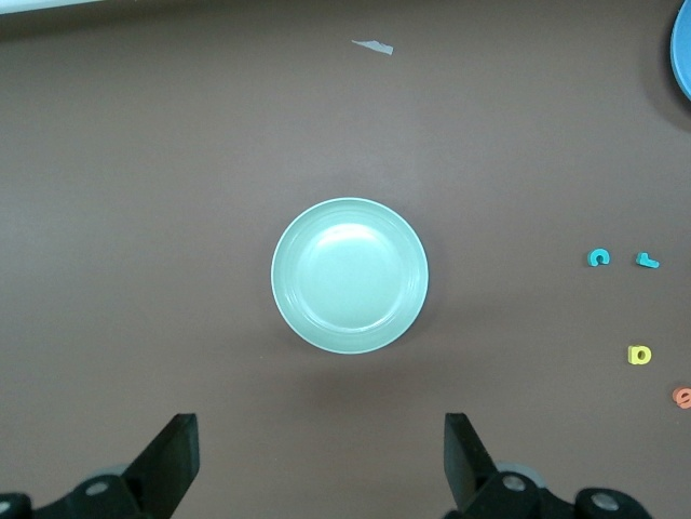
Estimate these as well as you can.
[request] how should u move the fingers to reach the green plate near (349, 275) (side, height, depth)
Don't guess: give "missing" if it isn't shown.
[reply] right 0.010 metres, then up 0.015 metres, then forward 0.382 metres
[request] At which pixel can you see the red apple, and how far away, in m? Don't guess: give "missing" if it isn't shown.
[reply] missing
